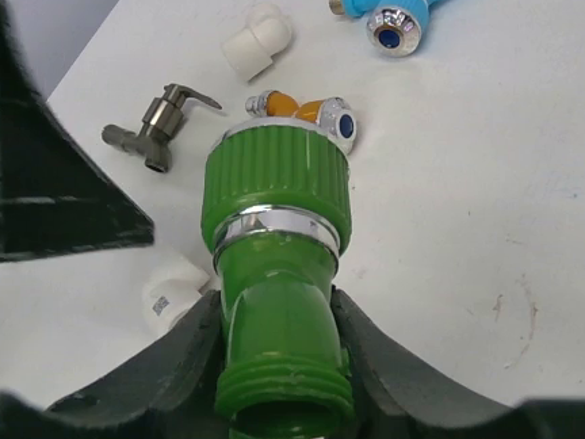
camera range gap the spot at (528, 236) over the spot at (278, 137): 5.7 inches
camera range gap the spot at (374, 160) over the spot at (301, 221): 8.9 inches
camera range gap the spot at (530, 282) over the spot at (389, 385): 7.0 inches
